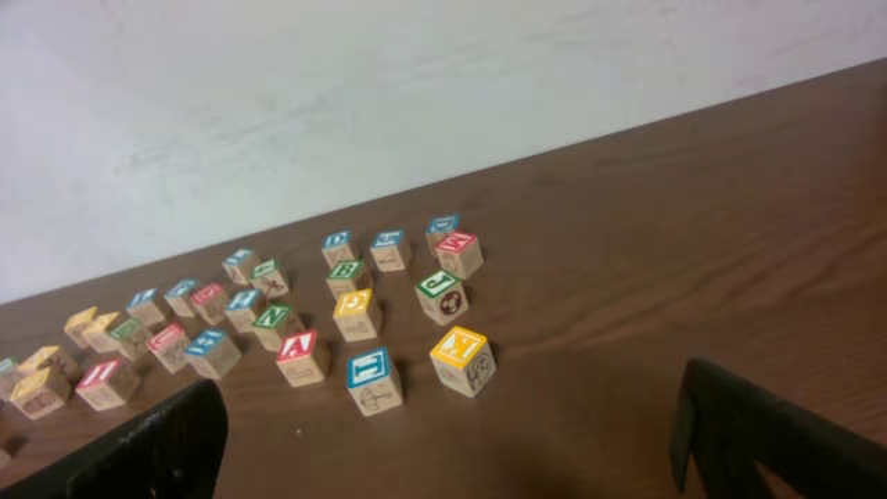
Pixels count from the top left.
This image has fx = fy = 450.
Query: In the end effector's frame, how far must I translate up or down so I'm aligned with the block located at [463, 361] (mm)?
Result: Down: 117 mm.
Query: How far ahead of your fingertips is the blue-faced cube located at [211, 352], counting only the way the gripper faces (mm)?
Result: 239 mm.
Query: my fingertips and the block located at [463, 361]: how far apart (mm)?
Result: 201 mm.
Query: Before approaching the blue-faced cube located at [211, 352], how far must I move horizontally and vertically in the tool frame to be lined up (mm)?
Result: Left: 197 mm and down: 171 mm.
